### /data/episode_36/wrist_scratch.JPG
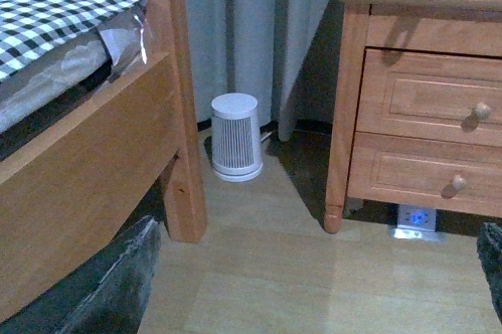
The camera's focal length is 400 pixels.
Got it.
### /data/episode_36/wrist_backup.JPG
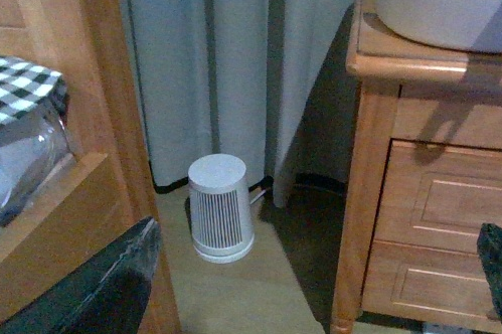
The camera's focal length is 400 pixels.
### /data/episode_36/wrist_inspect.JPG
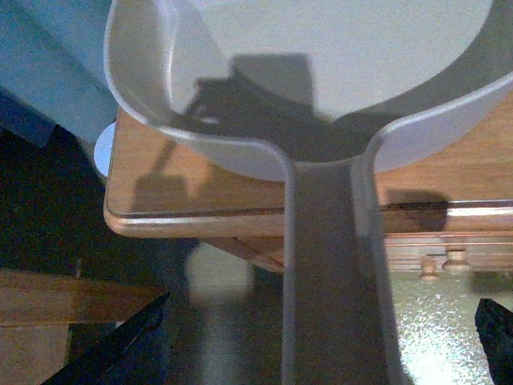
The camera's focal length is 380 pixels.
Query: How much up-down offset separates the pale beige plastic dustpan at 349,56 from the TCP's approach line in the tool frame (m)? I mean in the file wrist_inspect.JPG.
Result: Up 0.049 metres
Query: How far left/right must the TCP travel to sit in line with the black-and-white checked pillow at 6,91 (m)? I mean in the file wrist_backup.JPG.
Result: Left 0.231 metres
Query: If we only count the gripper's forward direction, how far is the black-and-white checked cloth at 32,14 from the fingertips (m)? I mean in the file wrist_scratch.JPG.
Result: Approx. 0.306 metres
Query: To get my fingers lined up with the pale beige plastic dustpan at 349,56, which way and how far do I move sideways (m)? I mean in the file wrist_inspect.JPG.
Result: Right 0.023 metres
